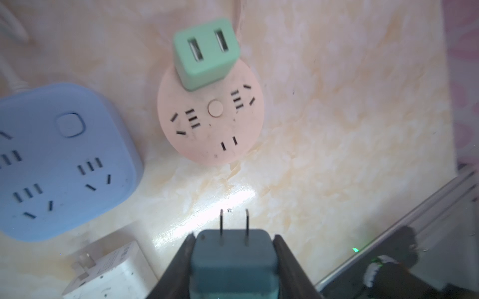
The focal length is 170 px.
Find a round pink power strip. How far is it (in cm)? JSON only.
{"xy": [212, 119], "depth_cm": 15.5}
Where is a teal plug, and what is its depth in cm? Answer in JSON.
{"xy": [205, 45], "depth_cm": 10.6}
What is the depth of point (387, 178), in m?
0.275
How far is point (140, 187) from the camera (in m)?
0.169
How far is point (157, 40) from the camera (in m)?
0.163
